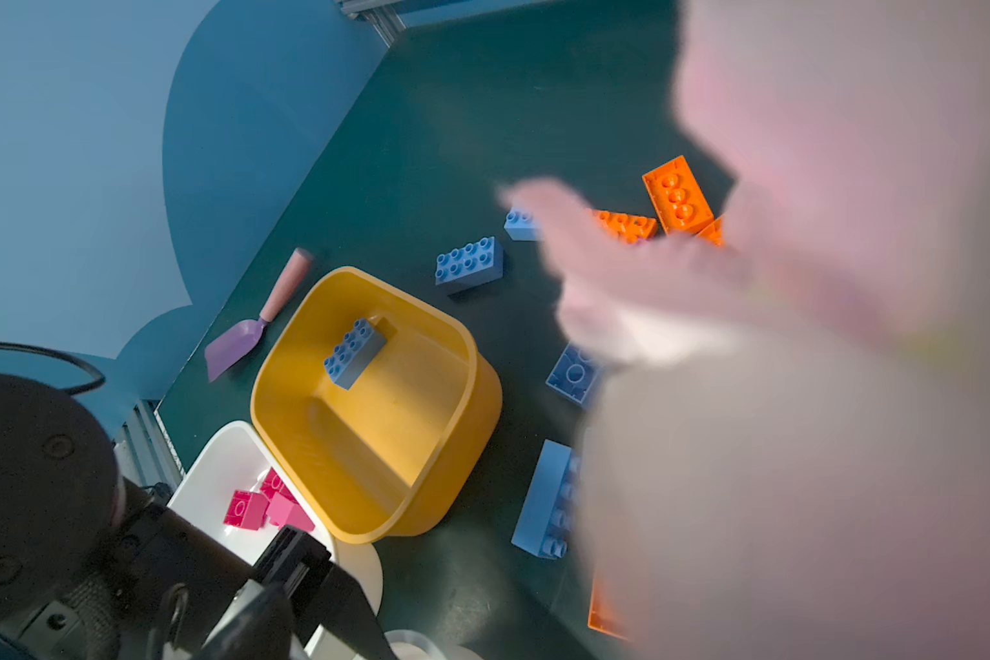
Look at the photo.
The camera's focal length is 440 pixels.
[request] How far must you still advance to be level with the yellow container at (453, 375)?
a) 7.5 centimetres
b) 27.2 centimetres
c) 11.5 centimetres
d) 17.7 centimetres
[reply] b
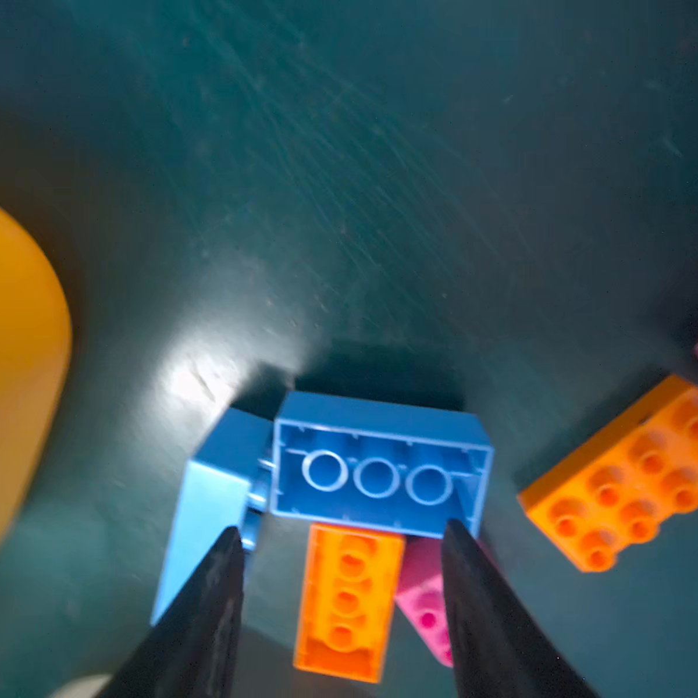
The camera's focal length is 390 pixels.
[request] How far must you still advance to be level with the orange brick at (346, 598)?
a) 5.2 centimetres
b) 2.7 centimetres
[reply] b
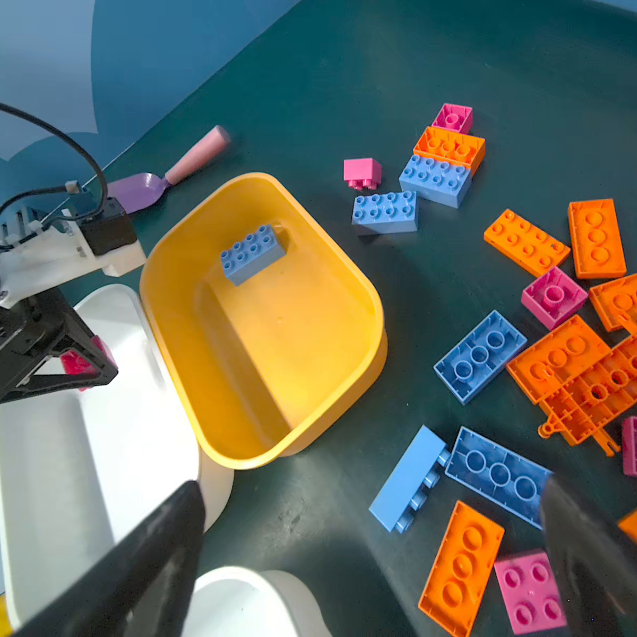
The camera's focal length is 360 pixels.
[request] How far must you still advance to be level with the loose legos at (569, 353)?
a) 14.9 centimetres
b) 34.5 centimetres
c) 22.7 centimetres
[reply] a
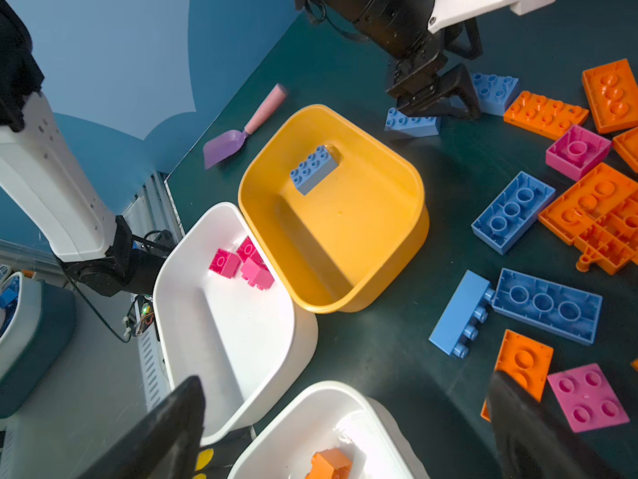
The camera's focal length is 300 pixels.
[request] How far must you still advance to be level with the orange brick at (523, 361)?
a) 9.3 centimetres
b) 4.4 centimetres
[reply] a
